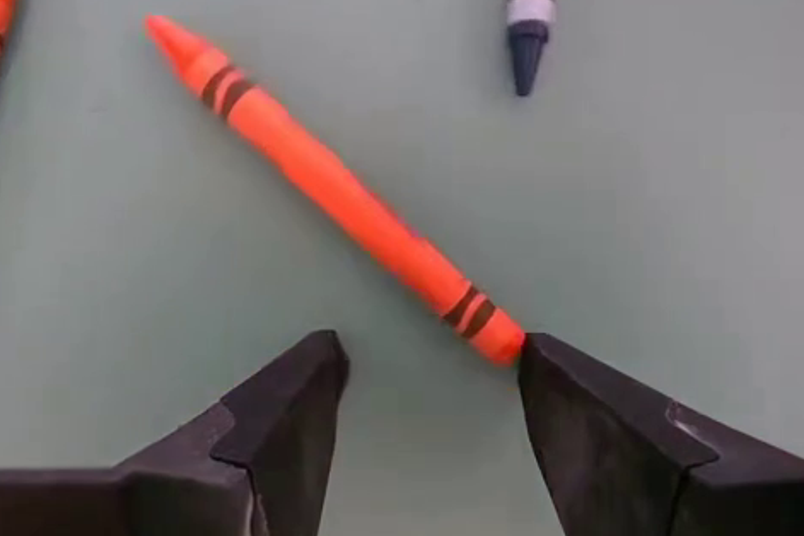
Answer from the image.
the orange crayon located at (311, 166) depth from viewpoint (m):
0.10
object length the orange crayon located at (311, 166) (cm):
9
